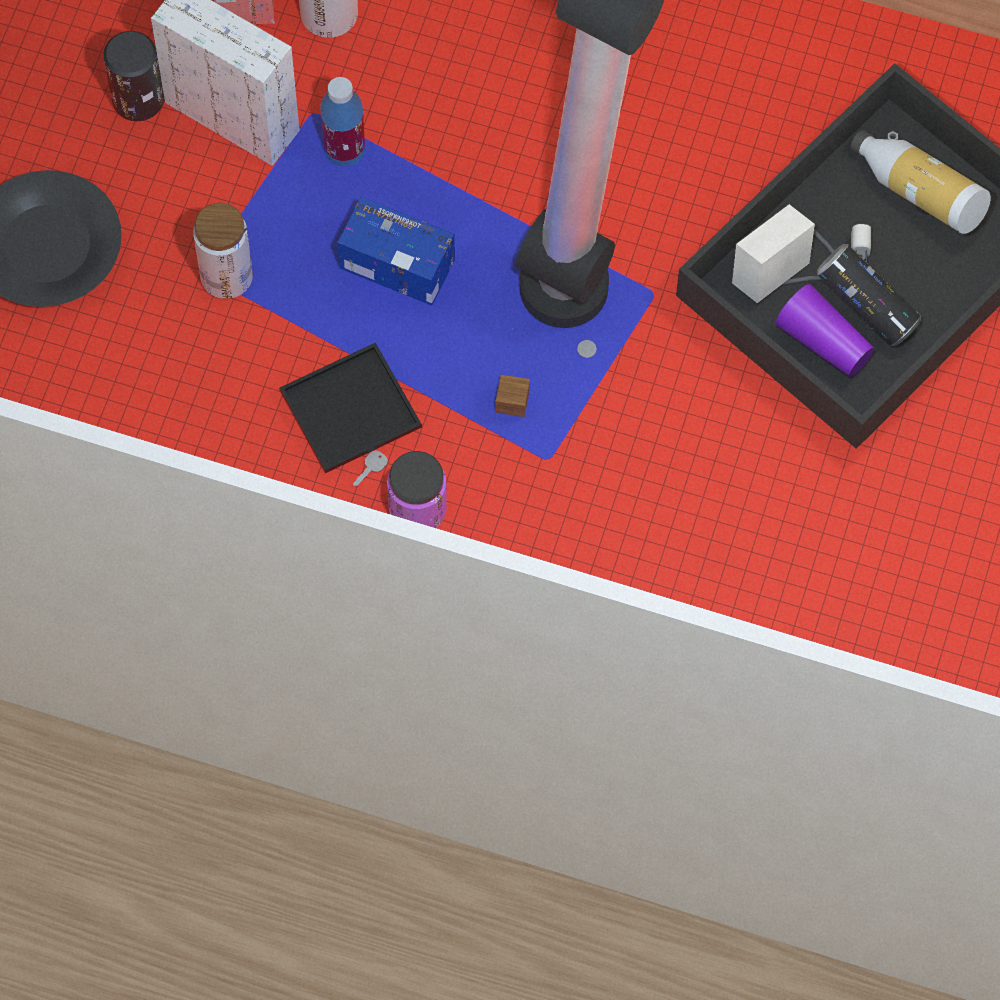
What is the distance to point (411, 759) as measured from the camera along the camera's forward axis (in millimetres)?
4605

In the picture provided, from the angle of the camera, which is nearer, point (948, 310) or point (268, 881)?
point (948, 310)

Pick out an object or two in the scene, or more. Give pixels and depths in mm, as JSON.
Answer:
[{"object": "box", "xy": [773, 253], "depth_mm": 4365}, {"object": "coin", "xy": [586, 348], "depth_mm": 4417}]

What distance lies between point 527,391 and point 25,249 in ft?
2.166

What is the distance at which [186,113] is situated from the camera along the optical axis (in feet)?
14.881

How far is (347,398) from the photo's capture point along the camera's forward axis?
14.396 feet

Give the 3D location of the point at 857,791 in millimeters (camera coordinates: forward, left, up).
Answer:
(4176, -417, -340)

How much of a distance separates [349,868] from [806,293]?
1.064 metres

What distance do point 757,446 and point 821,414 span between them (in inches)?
3.45

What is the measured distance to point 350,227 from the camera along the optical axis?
4.400 meters

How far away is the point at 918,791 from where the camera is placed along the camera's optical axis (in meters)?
4.110

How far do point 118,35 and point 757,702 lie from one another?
119.2cm

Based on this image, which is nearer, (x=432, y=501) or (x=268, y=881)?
(x=432, y=501)

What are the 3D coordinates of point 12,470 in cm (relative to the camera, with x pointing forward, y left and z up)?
(409.6, 55.8, 3.4)

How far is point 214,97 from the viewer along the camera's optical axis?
4.440 metres

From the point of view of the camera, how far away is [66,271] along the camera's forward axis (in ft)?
14.610

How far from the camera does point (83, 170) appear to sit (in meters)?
4.512
